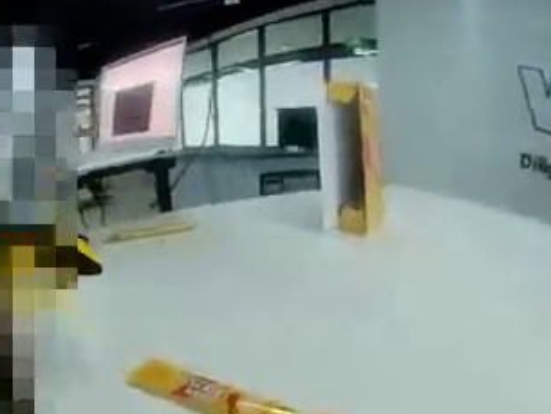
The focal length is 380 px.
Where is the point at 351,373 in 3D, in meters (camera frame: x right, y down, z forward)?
(0.054, 0.111, 0.240)

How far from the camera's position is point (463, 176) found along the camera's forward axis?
2.518 metres

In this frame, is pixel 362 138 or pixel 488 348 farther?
pixel 362 138

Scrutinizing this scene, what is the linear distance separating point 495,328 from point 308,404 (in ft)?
0.690

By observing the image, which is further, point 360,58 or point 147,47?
point 360,58

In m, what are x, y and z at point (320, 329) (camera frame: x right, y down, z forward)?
(0.038, 0.100, 0.301)

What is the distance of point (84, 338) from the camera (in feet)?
0.915

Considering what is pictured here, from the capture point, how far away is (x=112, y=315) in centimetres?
32.4

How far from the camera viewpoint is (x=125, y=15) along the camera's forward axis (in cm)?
76.4

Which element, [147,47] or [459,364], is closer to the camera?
[459,364]

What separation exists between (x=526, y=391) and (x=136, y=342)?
306 mm

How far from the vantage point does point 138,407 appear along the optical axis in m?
0.199

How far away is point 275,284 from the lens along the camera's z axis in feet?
1.298

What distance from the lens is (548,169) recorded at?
203.2cm

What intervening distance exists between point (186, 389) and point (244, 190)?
2463mm

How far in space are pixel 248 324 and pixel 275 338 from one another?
0.033m

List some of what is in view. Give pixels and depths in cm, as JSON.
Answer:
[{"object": "coffee pouch", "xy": [241, 407], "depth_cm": 19.4}]

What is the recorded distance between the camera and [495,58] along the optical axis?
2216 millimetres
